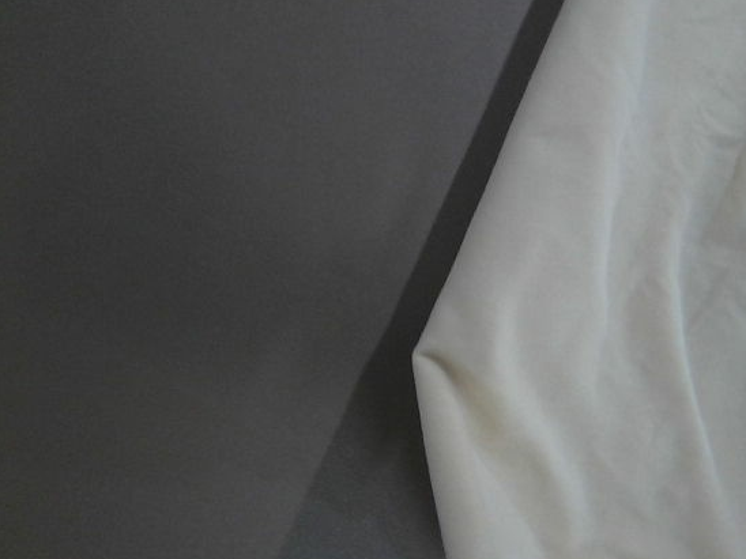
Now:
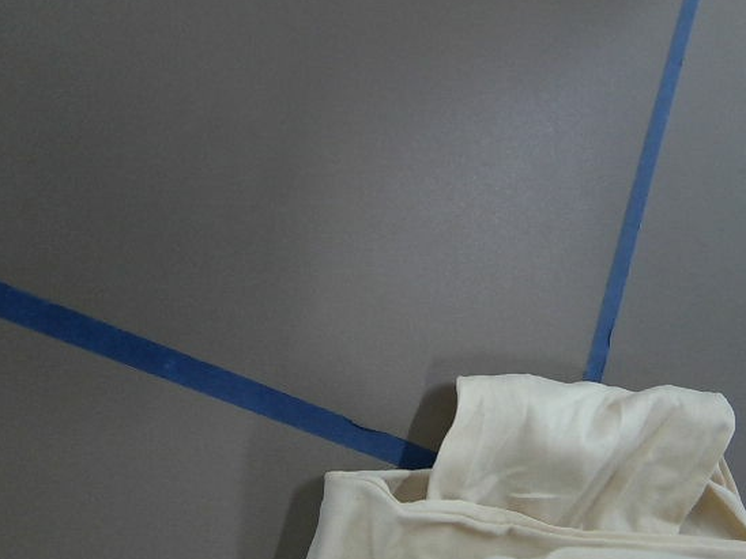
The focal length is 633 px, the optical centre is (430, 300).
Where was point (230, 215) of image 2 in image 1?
out of view
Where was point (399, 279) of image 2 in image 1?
out of view
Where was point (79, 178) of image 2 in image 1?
out of view
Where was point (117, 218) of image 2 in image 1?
out of view
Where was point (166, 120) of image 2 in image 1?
out of view
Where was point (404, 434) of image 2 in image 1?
out of view
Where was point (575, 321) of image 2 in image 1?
out of view
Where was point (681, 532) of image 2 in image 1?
out of view
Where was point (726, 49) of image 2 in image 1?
out of view
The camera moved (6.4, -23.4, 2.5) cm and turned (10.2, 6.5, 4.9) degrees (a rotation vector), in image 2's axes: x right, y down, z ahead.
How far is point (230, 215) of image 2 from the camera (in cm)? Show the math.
Match in image 1: out of view, so can't triangulate
Depth: about 22.5 cm
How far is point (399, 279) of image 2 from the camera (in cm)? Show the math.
Match in image 1: out of view, so can't triangulate
Depth: about 24.9 cm
